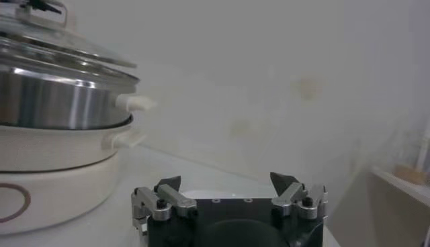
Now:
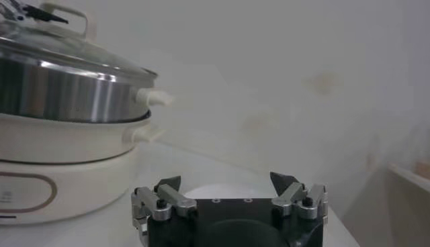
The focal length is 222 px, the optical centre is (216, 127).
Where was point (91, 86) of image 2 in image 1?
[68, 93]
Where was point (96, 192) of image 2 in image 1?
[75, 199]
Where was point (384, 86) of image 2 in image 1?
[365, 92]
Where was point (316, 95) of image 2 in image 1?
[301, 101]
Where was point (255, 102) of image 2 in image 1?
[241, 107]
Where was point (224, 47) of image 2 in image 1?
[210, 53]
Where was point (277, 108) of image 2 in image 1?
[263, 113]
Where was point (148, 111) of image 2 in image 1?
[130, 116]
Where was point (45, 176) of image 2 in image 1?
[17, 185]
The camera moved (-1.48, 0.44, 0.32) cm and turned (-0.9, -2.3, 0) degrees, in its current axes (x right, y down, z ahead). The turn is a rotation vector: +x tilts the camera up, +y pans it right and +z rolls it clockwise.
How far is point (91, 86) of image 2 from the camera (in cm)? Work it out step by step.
Match in image 1: (68, 93)
Lens distortion: small
With the camera's turn undone = (68, 93) rotated by (0.9, 2.3, 0) degrees = (80, 90)
Disparity in x = 80 − 91 = -11 px
Pixels from centre = 80 − 216 = -136 px
Depth = (focal length × move right − pixels from centre × move ahead) ÷ disparity = (222 × (-1.48) − (-136) × 0.32) ÷ (-11) = (-328.56 − (-43.52)) ÷ (-11) = -285.04 ÷ (-11) = 25.9 cm
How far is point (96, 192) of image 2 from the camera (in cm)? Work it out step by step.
Match in image 1: (75, 199)
Lens distortion: small
With the camera's turn undone = (75, 199) rotated by (0.9, 2.3, 0) degrees = (88, 193)
Disparity in x = 88 − 96 = -8 px, too small to triangulate
Estimated depth ≈ 31.8 cm
